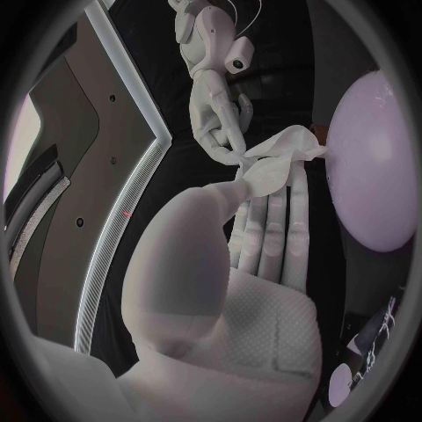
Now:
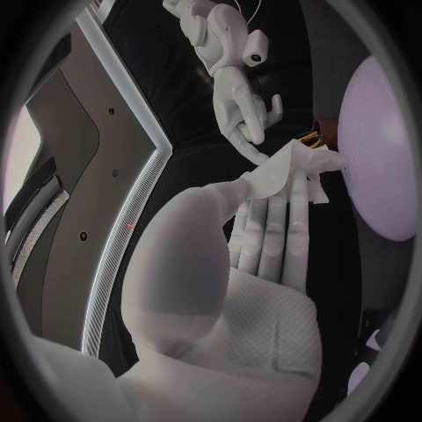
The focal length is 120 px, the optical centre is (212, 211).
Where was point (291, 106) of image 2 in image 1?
[292, 109]
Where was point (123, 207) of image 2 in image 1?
[120, 194]
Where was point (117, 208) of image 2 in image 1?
[114, 196]
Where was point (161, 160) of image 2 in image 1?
[160, 150]
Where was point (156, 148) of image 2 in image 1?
[155, 137]
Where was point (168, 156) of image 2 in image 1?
[167, 147]
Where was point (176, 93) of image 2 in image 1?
[178, 85]
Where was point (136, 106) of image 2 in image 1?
[138, 95]
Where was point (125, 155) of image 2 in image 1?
[124, 143]
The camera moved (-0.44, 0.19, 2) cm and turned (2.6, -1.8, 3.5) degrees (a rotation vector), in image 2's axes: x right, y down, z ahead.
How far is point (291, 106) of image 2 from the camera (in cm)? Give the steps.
Same point in image 1: (292, 109)
Lens distortion: too large to triangulate
Depth by eye: about 67.1 cm
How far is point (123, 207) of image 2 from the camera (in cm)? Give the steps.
Same point in image 1: (120, 194)
Lens distortion: too large to triangulate
Depth by eye: about 105.9 cm
